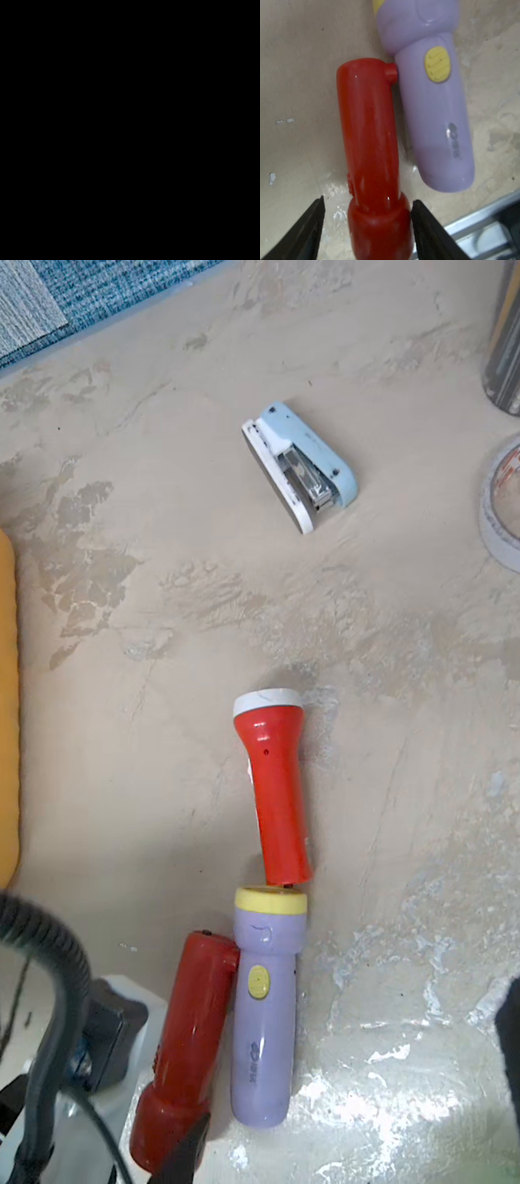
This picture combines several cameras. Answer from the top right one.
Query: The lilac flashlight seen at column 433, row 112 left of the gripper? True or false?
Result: false
